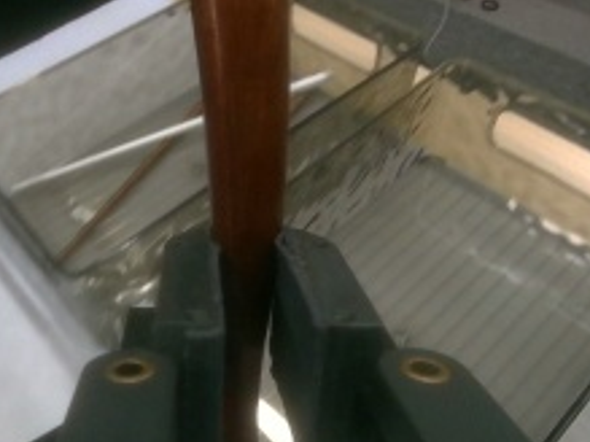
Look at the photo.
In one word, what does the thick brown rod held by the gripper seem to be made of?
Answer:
Wood
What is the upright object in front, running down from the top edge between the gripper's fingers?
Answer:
A reddish-brown wooden handle
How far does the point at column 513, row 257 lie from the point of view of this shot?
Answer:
roughly 36.7 centimeters
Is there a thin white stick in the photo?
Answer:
Yes, there is
